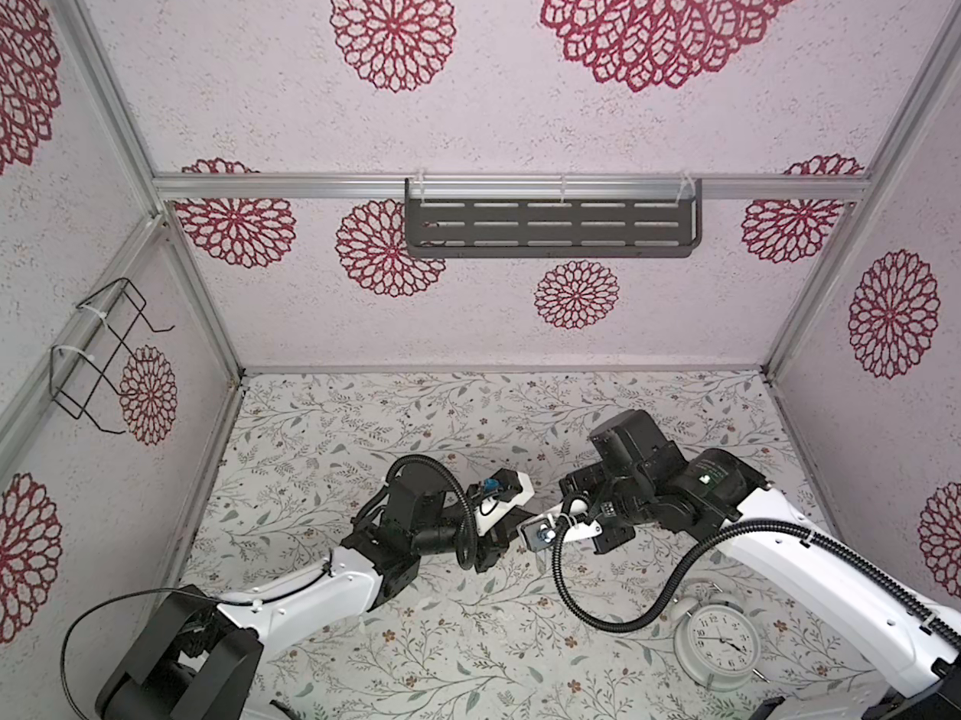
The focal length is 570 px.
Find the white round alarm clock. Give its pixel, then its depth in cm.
(717, 646), 82.6 cm
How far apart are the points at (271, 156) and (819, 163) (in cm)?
89.9
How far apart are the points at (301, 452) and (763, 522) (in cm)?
85.5
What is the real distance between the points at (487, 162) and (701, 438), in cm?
65.6
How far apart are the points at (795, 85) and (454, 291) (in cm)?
63.8
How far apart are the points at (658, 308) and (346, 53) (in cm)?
72.5
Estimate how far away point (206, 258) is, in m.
1.06
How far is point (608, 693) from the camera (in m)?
0.82
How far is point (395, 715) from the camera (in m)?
0.81
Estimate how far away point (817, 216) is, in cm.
101.9
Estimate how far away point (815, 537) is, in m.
0.48
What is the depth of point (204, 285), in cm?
109.6
